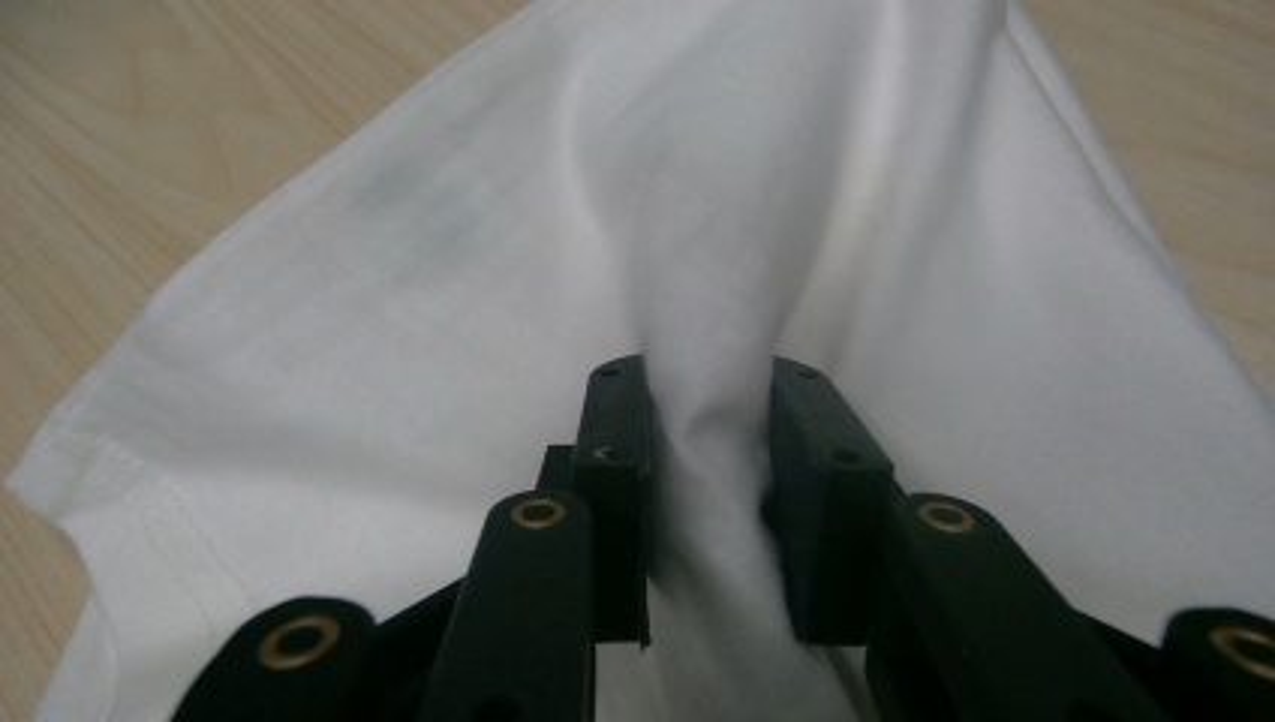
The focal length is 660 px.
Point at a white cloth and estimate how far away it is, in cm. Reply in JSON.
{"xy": [705, 185], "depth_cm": 10.1}
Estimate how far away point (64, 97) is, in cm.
17.3
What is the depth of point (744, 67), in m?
0.113
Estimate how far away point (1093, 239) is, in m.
0.096
